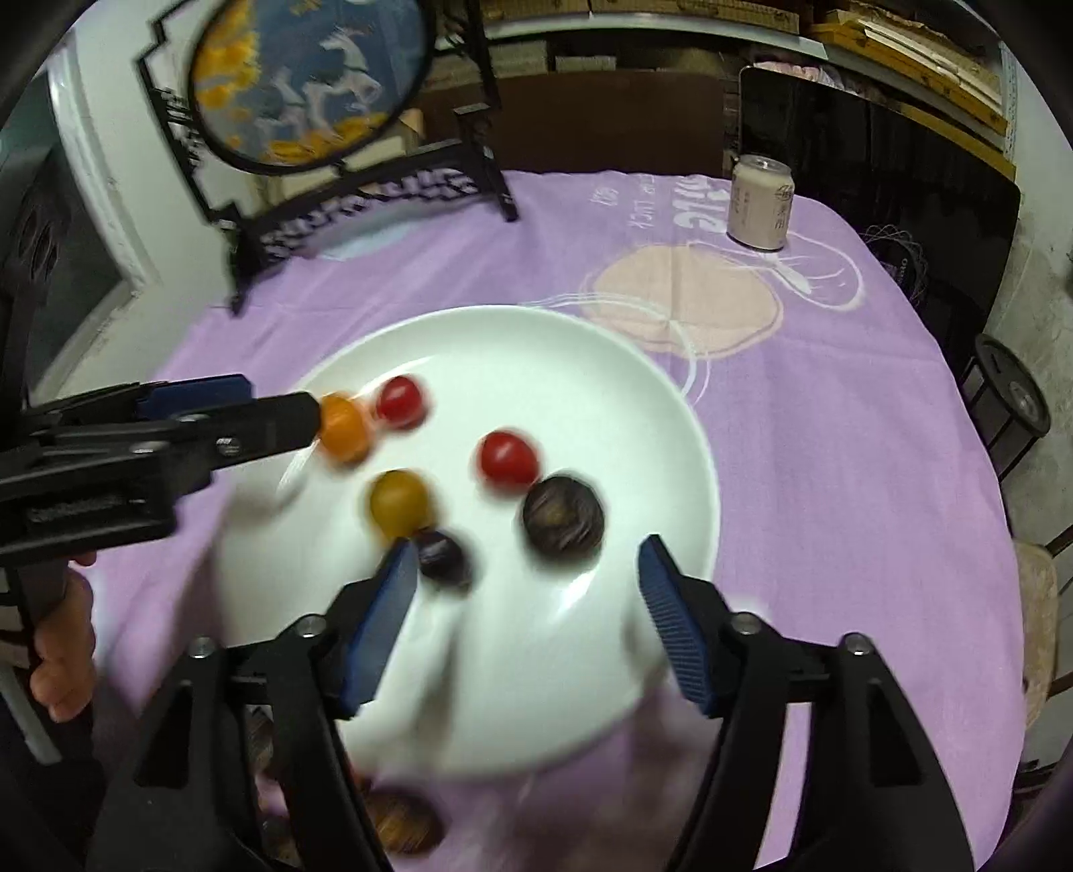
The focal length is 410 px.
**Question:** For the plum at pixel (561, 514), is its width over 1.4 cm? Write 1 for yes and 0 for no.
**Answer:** 1

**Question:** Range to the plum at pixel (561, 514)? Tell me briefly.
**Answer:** I'd say 17 cm.

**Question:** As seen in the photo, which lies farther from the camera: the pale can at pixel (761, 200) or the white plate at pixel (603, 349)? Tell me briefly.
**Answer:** The pale can is deeper.

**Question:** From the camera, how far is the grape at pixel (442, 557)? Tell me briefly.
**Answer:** It's about 16 cm away.

